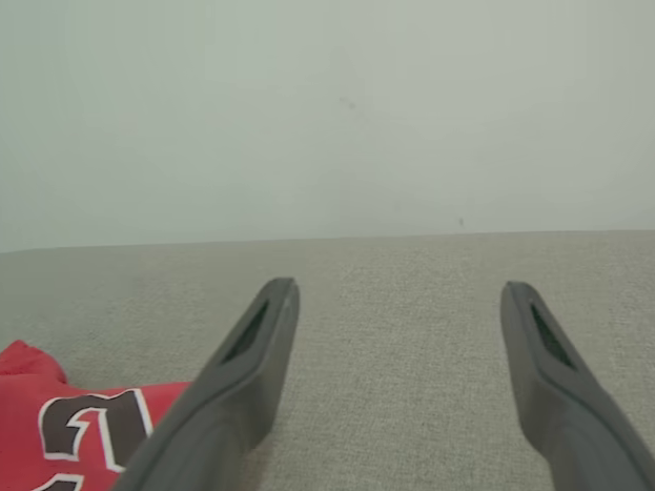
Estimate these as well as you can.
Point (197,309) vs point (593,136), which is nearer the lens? point (197,309)
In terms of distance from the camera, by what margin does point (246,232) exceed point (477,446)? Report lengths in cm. 57.9
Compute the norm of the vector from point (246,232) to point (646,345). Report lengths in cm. 63.1
